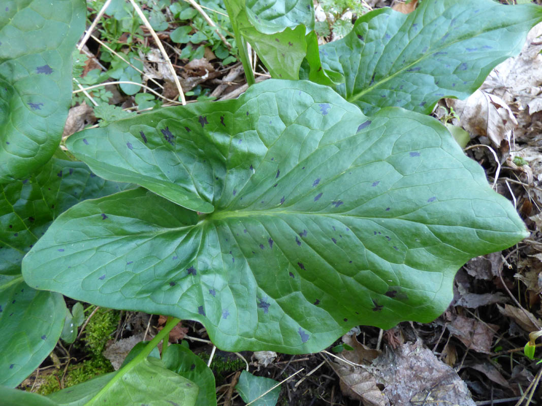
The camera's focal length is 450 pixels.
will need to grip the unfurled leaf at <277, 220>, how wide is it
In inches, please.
Around 3.5 inches across.
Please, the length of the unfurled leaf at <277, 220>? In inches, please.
About 6.3 inches.
